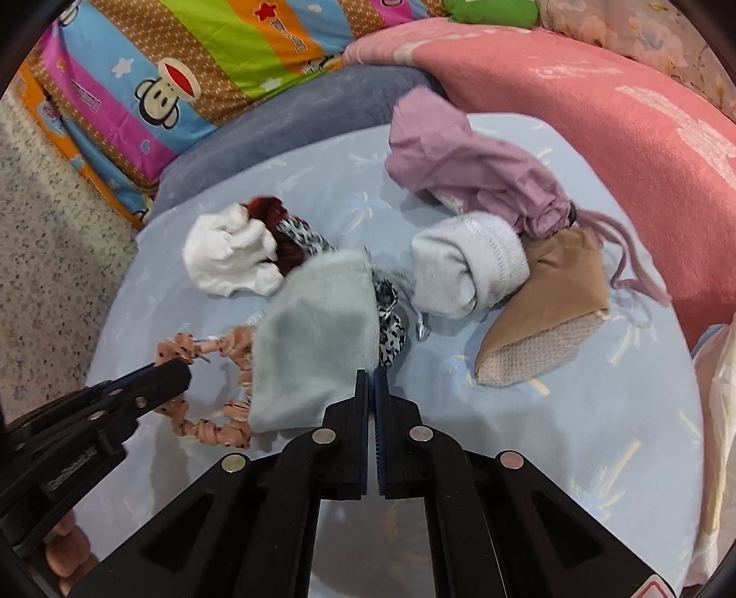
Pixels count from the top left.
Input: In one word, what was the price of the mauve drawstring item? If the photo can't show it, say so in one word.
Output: Unknown
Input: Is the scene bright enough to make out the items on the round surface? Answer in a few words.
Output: Yes, it's adequately lit.
Input: Which is at a greater distance from the camera, the spot at (x=302, y=373) or the spot at (x=292, y=221)?
Output: The spot at (x=292, y=221).
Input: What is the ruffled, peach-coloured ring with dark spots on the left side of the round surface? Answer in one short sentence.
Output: It looks like a fabric hair scrunchie.
Input: How much further from the camera does the spot at (x=332, y=196) appear to be than the spot at (x=474, y=490)? Give it in cm.
Output: 19.9 centimetres.
Input: Camera-to-grey pouch seen at (x=318, y=342) range? Give it in cm.
Output: 13.9 centimetres.
